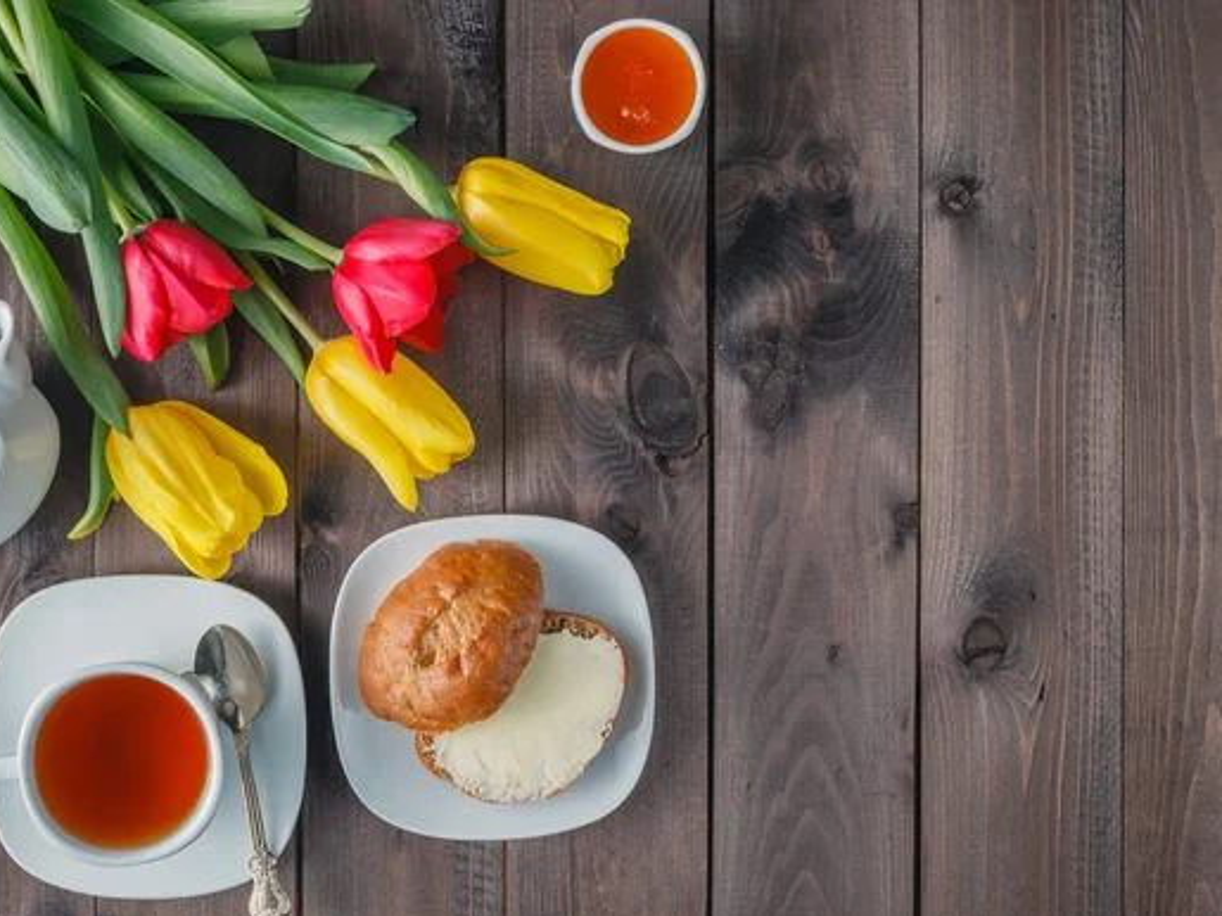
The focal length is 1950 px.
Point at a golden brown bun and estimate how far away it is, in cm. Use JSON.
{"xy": [546, 630], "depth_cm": 89.4}
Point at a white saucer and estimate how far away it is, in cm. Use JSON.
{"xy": [169, 646], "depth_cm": 90.3}
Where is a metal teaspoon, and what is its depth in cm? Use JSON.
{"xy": [238, 713], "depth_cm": 87.7}
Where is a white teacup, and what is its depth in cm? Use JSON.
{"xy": [32, 791], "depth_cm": 83.9}
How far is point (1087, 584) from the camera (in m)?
0.939
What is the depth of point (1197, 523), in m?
0.937
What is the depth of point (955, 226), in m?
0.931
